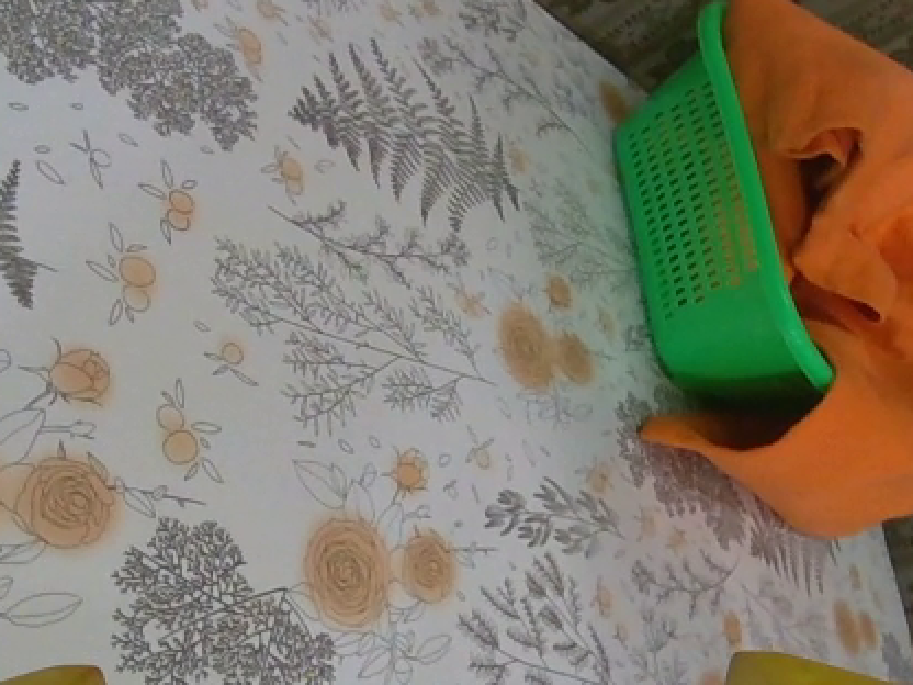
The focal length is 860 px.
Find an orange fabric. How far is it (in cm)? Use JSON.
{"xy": [859, 143], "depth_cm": 49.0}
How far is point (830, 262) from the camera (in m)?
0.544
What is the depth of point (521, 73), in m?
0.525
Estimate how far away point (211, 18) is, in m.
0.349
